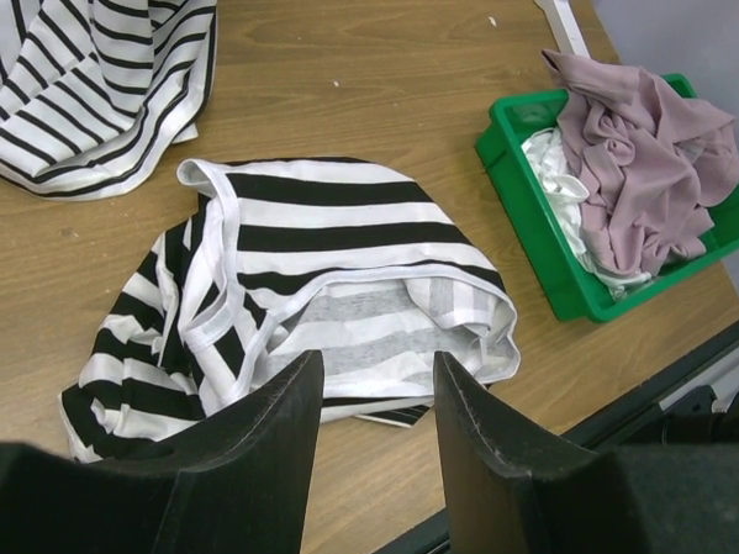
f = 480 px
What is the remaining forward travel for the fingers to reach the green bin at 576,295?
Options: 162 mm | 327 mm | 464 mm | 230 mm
230 mm
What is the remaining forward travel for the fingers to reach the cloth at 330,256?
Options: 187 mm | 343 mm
187 mm
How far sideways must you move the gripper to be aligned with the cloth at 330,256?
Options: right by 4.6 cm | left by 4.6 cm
left by 4.6 cm
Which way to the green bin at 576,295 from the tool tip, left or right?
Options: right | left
right
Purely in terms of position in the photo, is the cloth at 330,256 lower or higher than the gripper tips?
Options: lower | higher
higher
